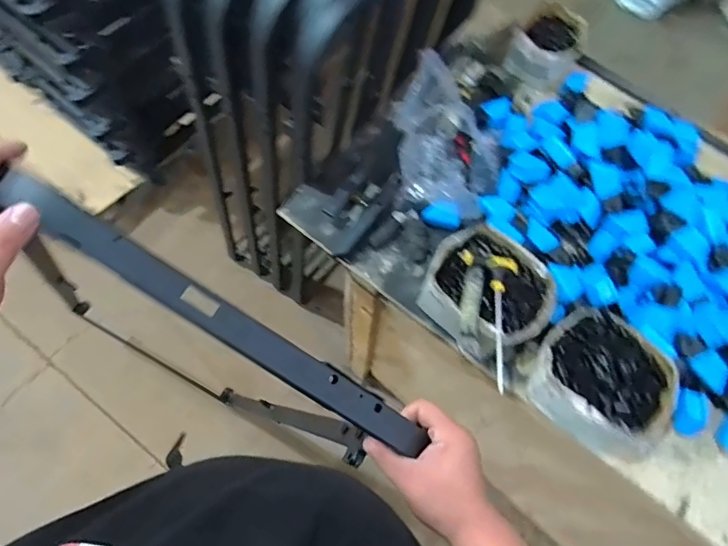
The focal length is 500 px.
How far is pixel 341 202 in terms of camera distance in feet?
2.64

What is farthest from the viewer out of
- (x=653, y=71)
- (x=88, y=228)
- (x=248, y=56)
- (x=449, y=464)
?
(x=653, y=71)

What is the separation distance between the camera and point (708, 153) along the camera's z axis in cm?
96.3

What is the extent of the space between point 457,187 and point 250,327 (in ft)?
1.49

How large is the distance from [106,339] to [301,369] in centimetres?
126.0

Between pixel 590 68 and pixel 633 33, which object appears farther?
pixel 633 33

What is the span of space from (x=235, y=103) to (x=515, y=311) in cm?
52.1

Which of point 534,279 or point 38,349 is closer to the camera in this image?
point 534,279

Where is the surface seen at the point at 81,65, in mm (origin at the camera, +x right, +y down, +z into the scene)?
(-653, -481, 1141)

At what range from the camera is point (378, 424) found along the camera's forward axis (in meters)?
0.48

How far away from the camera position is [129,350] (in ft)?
5.01

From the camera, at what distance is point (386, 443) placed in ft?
1.56

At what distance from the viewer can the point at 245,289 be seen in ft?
5.53

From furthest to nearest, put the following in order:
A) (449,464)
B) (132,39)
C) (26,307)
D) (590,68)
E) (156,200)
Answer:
1. (156,200)
2. (26,307)
3. (132,39)
4. (590,68)
5. (449,464)

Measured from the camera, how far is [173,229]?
1601mm

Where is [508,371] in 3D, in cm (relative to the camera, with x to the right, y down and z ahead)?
(20.6, 14.1, 72.8)

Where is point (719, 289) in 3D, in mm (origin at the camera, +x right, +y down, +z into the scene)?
(493, 23, 718)

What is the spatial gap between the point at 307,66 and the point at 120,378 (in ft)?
4.19

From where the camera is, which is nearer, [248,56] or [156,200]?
[248,56]

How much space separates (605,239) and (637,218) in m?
0.06

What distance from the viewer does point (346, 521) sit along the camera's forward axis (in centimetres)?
34.5

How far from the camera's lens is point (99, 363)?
4.923 ft

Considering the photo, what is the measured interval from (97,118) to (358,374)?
1.00m
